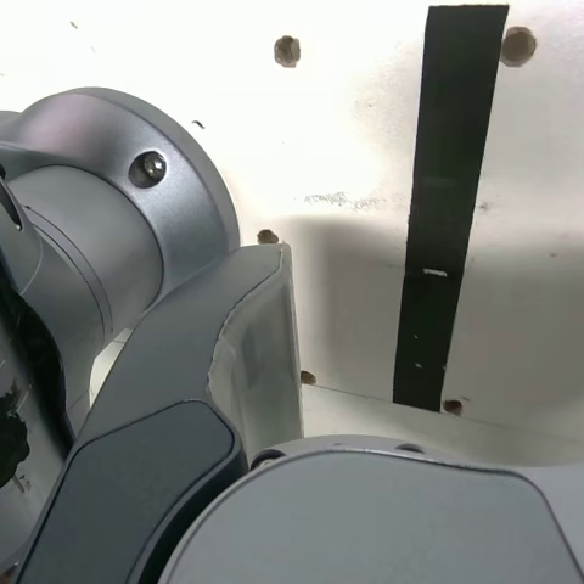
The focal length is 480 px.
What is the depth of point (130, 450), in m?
0.069
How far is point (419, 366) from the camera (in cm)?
19.3
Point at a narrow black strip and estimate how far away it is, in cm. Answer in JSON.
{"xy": [464, 35], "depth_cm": 12.6}
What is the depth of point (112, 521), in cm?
6.1
